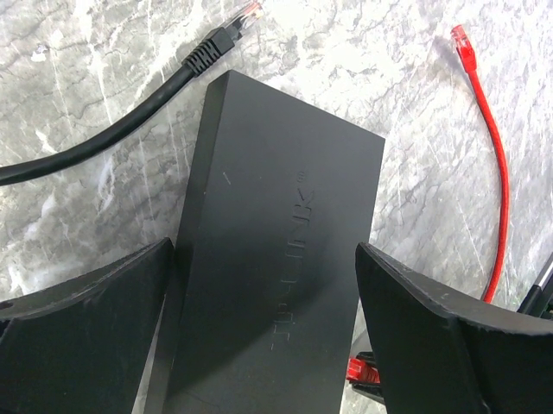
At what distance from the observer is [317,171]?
0.168 meters

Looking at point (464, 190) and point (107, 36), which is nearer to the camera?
point (107, 36)

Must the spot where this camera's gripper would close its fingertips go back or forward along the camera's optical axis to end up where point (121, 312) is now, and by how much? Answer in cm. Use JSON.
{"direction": "back", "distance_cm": 4.5}

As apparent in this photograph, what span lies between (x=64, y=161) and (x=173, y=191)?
0.044 m

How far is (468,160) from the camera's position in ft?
0.942

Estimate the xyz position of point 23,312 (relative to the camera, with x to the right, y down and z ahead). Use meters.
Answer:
(-0.053, 0.022, 0.071)

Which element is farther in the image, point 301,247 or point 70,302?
point 301,247

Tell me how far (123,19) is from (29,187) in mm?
78

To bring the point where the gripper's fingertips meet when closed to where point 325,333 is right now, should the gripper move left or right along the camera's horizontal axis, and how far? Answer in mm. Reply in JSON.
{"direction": "right", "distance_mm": 32}

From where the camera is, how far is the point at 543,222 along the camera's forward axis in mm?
379

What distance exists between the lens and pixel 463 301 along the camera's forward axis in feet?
0.273

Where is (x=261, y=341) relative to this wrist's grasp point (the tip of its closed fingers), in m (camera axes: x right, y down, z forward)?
(0.000, 0.043, 0.005)

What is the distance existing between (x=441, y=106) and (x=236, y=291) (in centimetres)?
22.0

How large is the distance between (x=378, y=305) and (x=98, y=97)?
135 millimetres

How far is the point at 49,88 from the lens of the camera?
0.127m

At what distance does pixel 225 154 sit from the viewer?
140mm

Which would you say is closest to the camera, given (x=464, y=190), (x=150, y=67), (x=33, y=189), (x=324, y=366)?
(x=33, y=189)

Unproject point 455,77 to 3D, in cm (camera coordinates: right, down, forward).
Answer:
(14.6, -10.7, 27.1)

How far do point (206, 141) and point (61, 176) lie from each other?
5.8 cm

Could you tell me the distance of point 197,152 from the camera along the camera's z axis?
0.153 metres

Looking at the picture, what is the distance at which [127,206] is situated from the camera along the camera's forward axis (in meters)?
0.144

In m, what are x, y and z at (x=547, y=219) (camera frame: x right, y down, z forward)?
(0.312, 0.012, 0.384)

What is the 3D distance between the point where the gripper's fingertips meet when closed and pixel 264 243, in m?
0.004

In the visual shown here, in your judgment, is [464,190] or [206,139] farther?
[464,190]

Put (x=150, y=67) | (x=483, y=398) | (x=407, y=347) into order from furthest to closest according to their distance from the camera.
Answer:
1. (x=150, y=67)
2. (x=407, y=347)
3. (x=483, y=398)

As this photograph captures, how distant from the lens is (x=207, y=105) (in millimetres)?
154

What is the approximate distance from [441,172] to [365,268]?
0.173 metres
